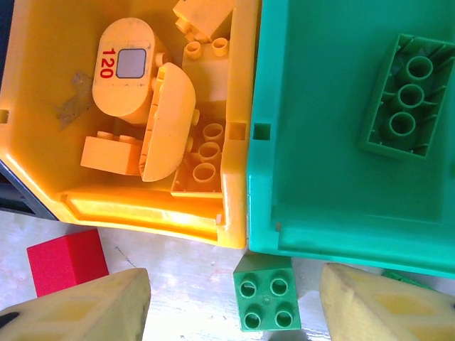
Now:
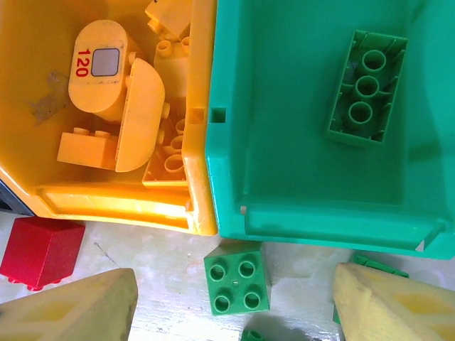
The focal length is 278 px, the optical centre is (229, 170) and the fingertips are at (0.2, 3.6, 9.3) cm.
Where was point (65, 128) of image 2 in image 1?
[88, 131]
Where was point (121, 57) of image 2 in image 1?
[147, 58]
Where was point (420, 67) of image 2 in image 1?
out of view
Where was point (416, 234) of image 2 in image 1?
out of view
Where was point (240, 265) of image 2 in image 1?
[272, 282]
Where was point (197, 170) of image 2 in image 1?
[236, 188]
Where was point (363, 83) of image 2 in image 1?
[405, 91]
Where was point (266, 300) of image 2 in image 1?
[298, 319]
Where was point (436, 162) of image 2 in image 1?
out of view
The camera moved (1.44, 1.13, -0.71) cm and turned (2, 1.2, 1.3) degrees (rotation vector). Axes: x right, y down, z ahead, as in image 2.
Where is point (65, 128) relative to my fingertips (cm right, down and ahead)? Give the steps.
In image 1: (88, 131)
Lens distortion: small
Without the rotation = (88, 131) rotated by (-2, -1.2, -1.3) degrees = (80, 144)
Shift in y = 144 - 128 = 16 px
Pixels from centre = 144 - 170 = -26 px
Depth = (focal length × move down - pixels from centre × move ahead) / shift = (278 × 1.13 - (-26) × (-0.71)) / 16 = (314.14 - 18.46) / 16 = 295.68 / 16 = 18.5 cm
Right of the camera = (x - centre x) × depth / focal length = (65 - 229) × 18.5 / 278 = -10.9 cm
Down from the camera = (y - centre y) × depth / focal length = (128 - 170) × 18.5 / 278 = -2.8 cm
From the fingertips = (right, down, depth) - fingertips = (-10.9, -2.8, 18.5) - (0.2, 3.6, 9.3) = (-11.1, -6.4, 9.2) cm
Between the fingers? no
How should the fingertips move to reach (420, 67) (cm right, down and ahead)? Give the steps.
In image 1: out of view, so can't triangulate
Estimated depth ≈ 16.0 cm
Right of the camera ≈ 11.2 cm
Down from the camera ≈ -6.1 cm
From the fingertips = (right, down, depth) - fingertips = (11.2, -6.1, 16.0) - (0.2, 3.6, 9.3) = (11.0, -9.7, 6.7) cm
Between the fingers? no
